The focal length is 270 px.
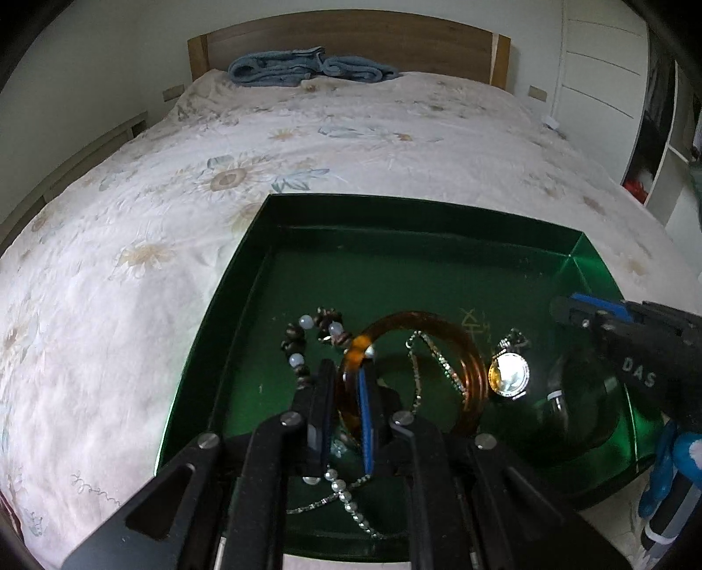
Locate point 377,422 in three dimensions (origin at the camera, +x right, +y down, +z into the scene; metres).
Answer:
(0.009, 0.040, 0.077)

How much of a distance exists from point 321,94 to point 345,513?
1132 mm

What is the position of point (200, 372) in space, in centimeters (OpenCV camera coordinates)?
(-7.2, 3.8, 11.3)

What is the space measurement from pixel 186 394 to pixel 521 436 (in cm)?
17.0

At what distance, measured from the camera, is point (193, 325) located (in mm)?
156

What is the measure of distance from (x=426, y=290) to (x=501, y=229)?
0.10m

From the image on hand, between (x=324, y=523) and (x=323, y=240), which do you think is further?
(x=323, y=240)

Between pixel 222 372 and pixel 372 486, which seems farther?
pixel 222 372

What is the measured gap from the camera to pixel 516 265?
0.20m

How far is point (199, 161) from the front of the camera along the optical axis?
369mm

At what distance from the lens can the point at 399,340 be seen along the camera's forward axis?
0.493ft

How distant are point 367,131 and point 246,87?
874 millimetres

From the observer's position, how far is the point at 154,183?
0.33 metres

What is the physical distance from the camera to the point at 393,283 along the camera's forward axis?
0.18 metres

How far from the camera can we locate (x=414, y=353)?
0.14 meters

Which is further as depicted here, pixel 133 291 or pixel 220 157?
pixel 220 157

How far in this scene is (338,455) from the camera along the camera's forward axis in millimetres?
109
